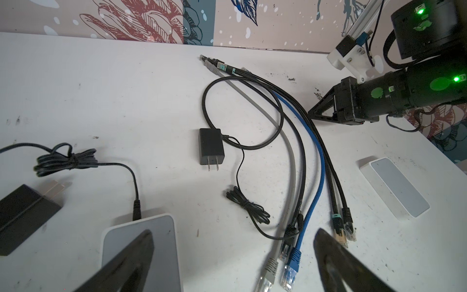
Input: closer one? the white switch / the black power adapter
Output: The white switch.
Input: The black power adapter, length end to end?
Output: Approximately 0.054 m.
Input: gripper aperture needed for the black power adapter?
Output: Approximately 0.036 m.
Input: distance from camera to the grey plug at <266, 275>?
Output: Approximately 0.188 m.
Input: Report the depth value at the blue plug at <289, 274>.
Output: Approximately 0.195 m.
